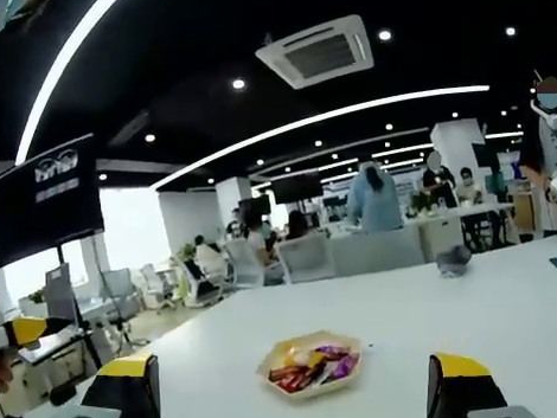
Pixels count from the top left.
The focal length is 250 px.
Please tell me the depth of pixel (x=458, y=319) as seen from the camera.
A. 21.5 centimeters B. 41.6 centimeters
B.

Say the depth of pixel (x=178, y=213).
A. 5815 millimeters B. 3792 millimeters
A.

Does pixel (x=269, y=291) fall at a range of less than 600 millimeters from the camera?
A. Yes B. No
B.

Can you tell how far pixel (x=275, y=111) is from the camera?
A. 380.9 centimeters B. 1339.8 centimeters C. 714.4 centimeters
A.

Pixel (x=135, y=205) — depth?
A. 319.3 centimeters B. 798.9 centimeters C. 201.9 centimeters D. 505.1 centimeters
D.

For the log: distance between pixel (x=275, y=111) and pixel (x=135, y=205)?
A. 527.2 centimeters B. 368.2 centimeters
B.

